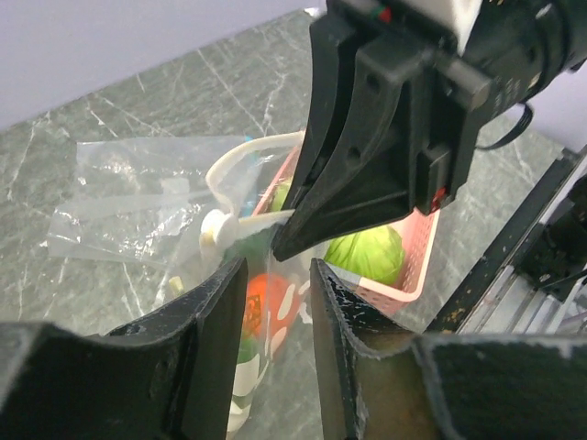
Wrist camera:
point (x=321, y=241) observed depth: 20.4 cm
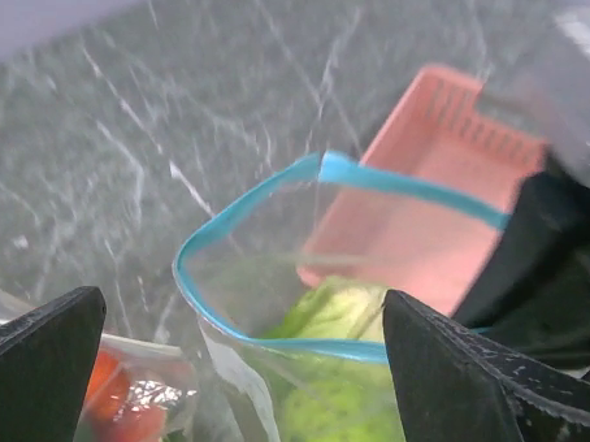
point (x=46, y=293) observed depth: 48.1 cm
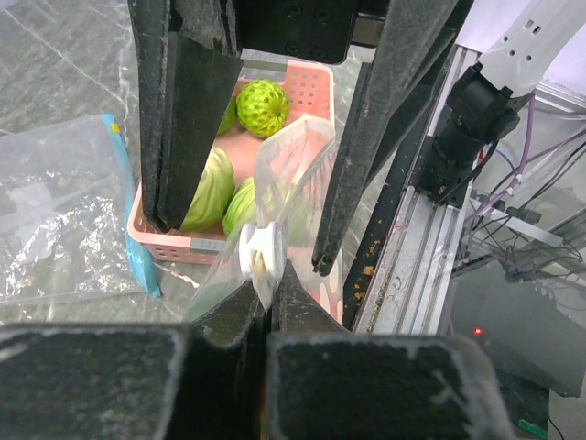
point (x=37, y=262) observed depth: 40.4 cm
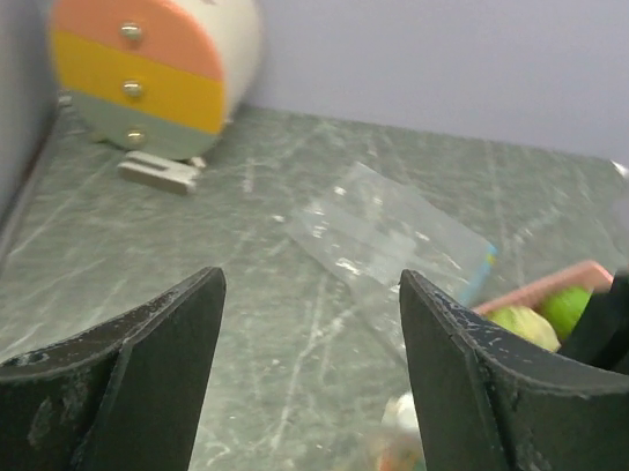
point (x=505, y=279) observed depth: 68.5 cm
